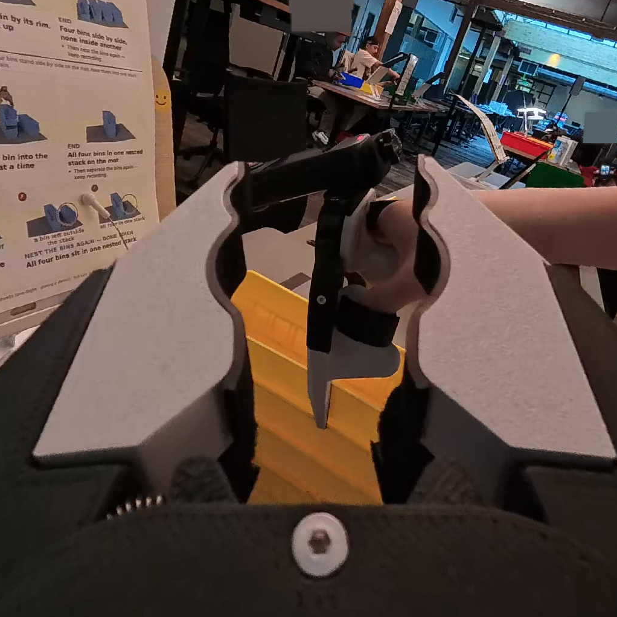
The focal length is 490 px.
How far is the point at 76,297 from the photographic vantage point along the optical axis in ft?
0.30

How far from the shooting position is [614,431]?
67mm

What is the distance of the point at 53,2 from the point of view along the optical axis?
0.35 metres

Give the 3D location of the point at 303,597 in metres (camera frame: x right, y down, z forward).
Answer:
(0.000, 0.026, 0.054)

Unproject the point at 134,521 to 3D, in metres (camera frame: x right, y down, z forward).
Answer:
(-0.018, 0.021, 0.059)

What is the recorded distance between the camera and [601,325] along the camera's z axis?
0.08m

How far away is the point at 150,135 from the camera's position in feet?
1.52

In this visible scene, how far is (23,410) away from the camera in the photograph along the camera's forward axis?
2.93 inches

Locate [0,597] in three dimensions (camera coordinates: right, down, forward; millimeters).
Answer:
(-29, 26, 56)

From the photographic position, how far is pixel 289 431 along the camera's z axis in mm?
389

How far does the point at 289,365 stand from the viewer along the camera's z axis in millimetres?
367

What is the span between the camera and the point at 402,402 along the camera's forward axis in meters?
0.32
